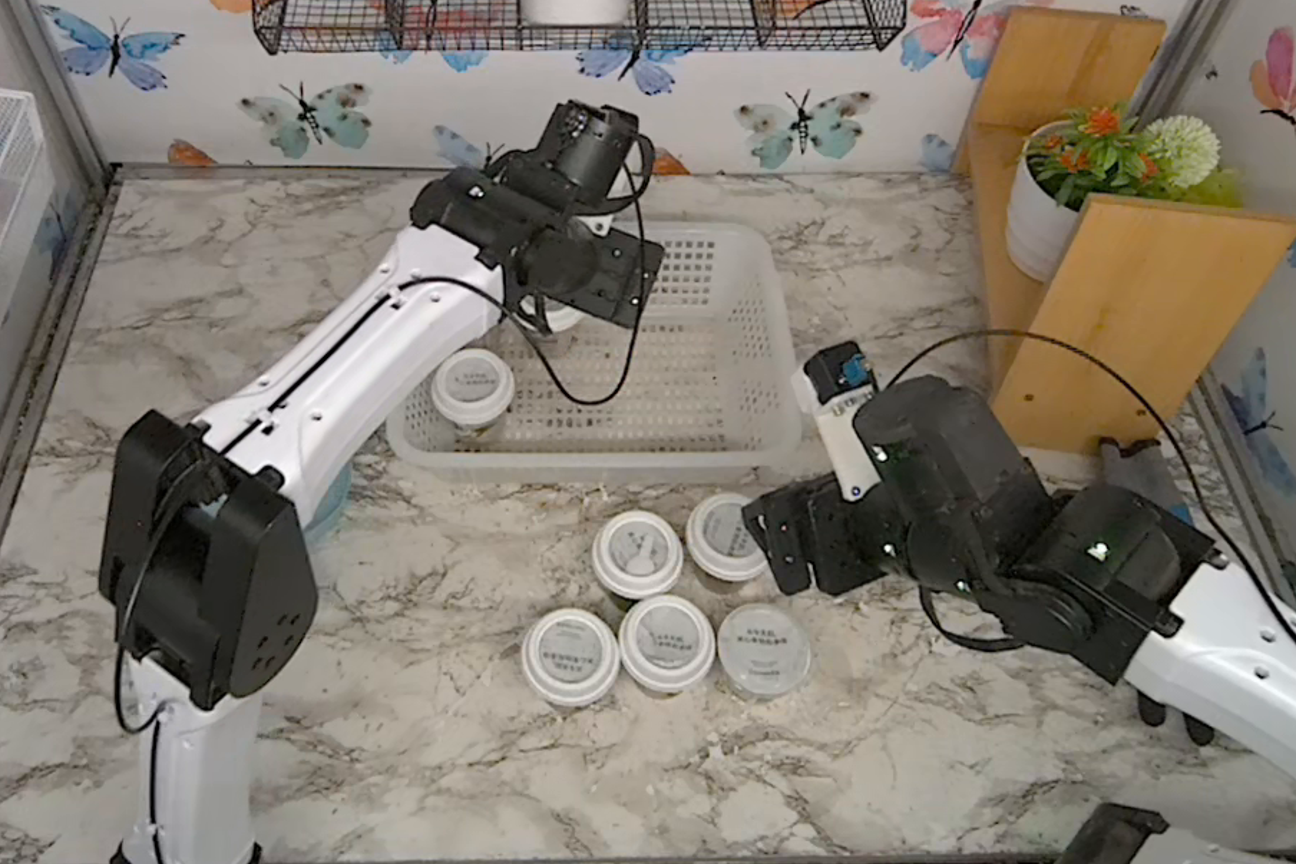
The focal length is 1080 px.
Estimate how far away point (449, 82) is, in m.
1.175
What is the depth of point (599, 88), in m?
1.178
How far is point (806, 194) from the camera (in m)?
1.222
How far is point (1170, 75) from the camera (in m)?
1.139
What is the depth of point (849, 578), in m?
0.672
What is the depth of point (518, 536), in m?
0.953
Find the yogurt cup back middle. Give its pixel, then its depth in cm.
(634, 553), 87.1 cm
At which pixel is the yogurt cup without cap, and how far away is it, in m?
(763, 649), 0.838 m
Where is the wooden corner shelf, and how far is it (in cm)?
(1139, 308), 85.8 cm
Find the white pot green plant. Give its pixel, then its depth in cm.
(1061, 162), 94.3 cm
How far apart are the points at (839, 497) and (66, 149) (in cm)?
94.3
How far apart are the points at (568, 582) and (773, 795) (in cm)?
22.8
